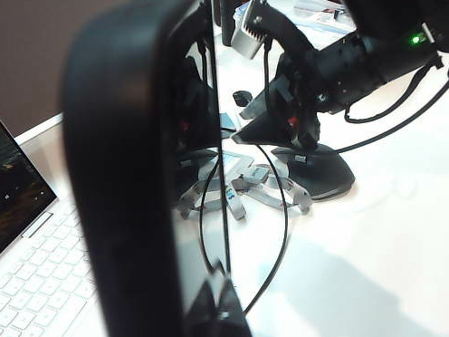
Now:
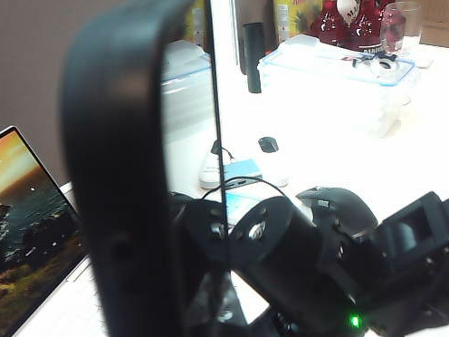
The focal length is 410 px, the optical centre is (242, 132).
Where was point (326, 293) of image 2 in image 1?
moved
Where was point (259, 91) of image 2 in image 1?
[234, 43]
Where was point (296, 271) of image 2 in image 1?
moved
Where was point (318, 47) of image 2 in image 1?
out of view
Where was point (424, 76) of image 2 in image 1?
hidden
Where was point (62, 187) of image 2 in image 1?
[18, 138]
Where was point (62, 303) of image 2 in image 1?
[17, 259]
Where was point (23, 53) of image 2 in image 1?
out of view
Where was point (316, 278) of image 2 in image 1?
moved
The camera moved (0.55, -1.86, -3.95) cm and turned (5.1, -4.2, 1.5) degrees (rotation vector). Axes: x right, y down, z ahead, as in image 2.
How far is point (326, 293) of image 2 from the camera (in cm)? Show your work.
Same point in image 1: it moved, so can't triangulate
Depth: about 26.7 cm
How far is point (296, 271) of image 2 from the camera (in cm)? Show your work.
Same point in image 1: it moved, so can't triangulate
Depth: about 25.9 cm
